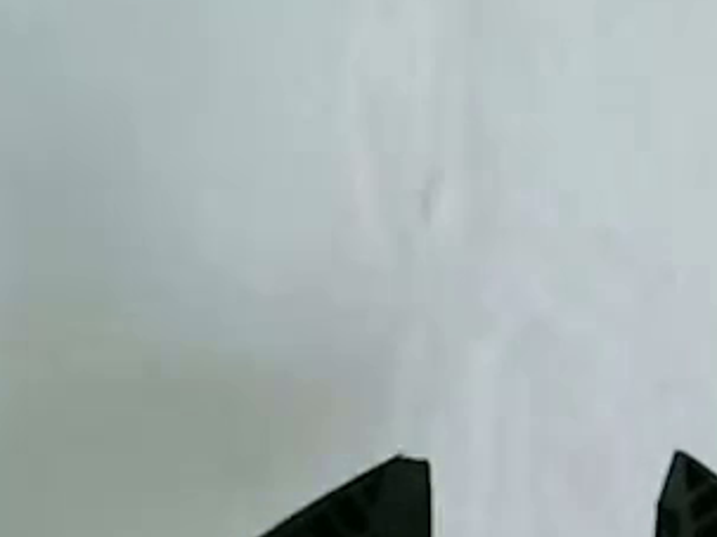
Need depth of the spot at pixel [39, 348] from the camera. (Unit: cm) 27.5 centimetres
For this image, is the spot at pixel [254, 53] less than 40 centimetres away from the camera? Yes
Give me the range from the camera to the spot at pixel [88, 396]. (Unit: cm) 26.7 centimetres
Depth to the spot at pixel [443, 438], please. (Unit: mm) 233 millimetres
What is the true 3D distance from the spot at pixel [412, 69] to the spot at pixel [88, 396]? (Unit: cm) 11.1 centimetres
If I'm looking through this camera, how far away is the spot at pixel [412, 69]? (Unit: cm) 26.1 centimetres
